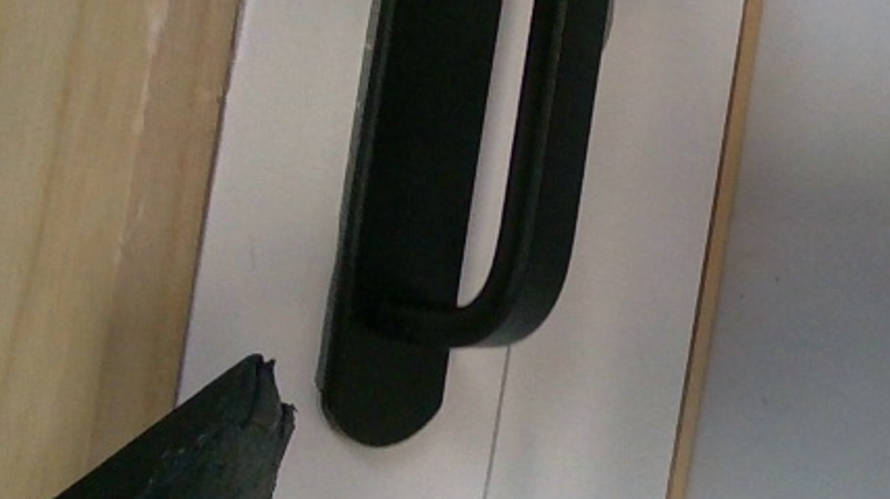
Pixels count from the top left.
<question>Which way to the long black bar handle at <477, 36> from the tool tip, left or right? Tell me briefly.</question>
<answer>Pretty sure it's left.</answer>
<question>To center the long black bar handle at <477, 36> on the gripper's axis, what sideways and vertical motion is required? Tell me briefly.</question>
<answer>You'd move 21 mm left and 22 mm up.</answer>
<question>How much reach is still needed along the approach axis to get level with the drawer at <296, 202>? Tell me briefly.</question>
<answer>Roughly 39 mm ahead of the tips.</answer>
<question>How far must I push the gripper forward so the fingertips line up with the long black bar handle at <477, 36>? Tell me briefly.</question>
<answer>Something like 71 mm.</answer>
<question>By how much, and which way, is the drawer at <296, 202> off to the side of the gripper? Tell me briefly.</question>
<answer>Maybe 48 mm left.</answer>
